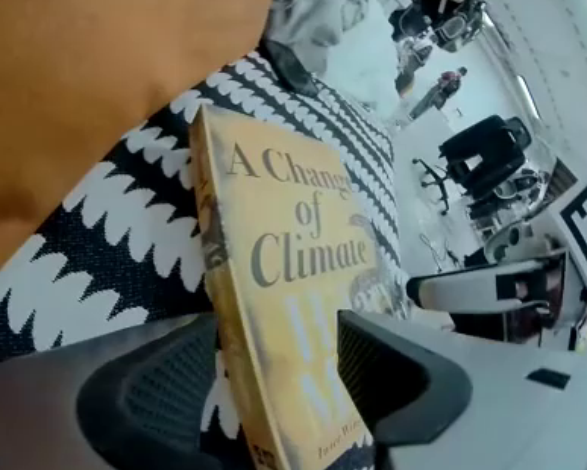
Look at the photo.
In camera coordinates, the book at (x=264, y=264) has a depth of 0.13 meters.
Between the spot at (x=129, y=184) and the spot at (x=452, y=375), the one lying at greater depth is the spot at (x=129, y=184).
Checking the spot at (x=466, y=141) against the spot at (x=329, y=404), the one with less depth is the spot at (x=329, y=404).
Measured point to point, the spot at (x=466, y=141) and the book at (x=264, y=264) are 2.43 meters apart.
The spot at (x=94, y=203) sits 0.11 meters from the camera.
